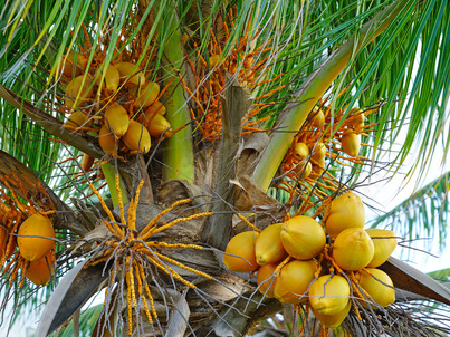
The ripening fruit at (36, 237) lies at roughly 11.8 feet from the camera.
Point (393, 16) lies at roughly 11.3 feet from the camera.
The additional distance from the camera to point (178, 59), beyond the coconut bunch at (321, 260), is 2.3 feet.
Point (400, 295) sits 11.5 feet from the camera.
